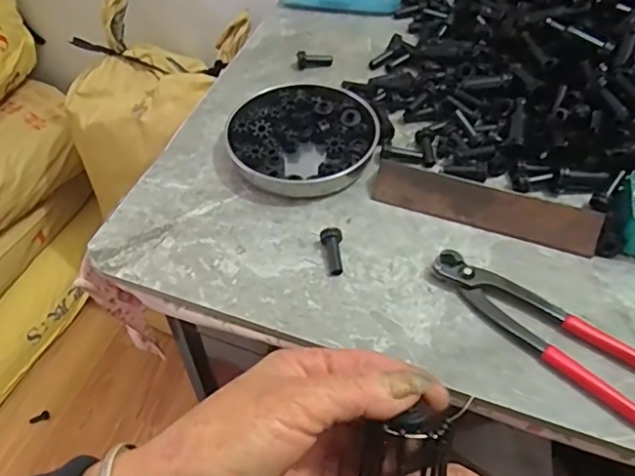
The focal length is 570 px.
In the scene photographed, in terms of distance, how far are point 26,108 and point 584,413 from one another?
1.16m

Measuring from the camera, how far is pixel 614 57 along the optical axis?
531 millimetres

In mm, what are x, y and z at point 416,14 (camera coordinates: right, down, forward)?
(117, -265, 679)

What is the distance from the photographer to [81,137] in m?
0.94

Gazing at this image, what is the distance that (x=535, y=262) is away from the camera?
46.2 centimetres

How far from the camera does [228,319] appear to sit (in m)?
0.44

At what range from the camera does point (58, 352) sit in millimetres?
1305

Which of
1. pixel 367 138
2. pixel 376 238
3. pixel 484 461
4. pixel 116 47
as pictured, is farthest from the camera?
pixel 484 461

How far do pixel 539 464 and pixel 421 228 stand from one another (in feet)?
2.56

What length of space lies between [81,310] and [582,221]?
118.1 centimetres

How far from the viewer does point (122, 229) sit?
48.7 cm

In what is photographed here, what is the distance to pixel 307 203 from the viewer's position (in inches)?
19.92

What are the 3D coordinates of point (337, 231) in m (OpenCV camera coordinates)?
(0.016, -0.005, 0.467)

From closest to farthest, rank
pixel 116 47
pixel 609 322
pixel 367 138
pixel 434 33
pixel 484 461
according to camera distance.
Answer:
pixel 609 322, pixel 367 138, pixel 434 33, pixel 116 47, pixel 484 461

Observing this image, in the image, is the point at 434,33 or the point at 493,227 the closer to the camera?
the point at 493,227

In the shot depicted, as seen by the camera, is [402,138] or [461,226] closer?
[461,226]

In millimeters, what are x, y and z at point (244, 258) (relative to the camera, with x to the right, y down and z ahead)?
(-60, 17, 466)

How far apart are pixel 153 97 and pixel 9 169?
367 mm

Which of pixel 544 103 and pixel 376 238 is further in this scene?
pixel 544 103

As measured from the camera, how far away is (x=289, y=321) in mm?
427

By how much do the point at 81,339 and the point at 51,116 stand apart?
517 mm

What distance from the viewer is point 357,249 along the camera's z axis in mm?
470

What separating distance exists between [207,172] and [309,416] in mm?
336
